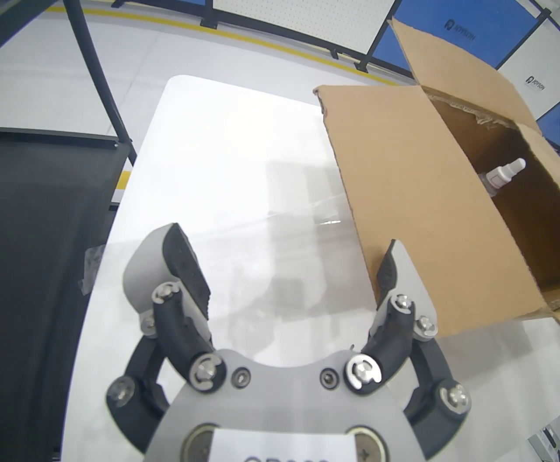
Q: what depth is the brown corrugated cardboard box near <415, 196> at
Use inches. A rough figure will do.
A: ~6 inches
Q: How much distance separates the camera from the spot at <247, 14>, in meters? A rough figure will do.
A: ~1.63 meters
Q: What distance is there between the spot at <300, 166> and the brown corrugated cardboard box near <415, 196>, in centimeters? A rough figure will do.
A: ~21 centimeters
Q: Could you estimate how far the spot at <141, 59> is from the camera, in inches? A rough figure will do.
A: ~50 inches
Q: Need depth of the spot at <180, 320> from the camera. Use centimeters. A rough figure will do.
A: ~7 centimeters
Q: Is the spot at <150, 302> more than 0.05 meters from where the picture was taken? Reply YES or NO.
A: YES
